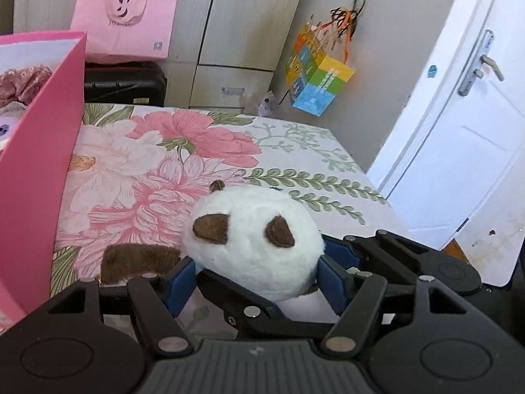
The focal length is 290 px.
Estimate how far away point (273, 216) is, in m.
0.14
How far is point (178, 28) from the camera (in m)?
0.83
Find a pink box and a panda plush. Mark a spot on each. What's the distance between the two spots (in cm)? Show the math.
Pink box: pixel (22, 196), depth ≈ 11.4 cm
Panda plush: pixel (251, 246), depth ≈ 13.2 cm
Gap across the image ≈ 12.4 cm
Depth gap = 13.2 − 11.4 = 1.8 cm
Distance = √(gap across the image² + depth gap²) = √(12.4² + 1.8²) = 12.5 cm
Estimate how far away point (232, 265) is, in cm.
13.1
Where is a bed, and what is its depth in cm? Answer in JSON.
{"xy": [290, 158], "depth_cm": 36.3}
